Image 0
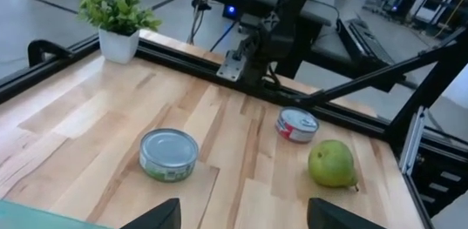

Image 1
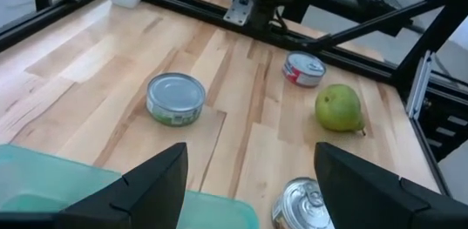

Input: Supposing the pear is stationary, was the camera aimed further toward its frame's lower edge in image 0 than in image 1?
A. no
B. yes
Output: A. no
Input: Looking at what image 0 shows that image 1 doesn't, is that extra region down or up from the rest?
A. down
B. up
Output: B. up
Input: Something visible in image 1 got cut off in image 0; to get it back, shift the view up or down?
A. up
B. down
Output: B. down
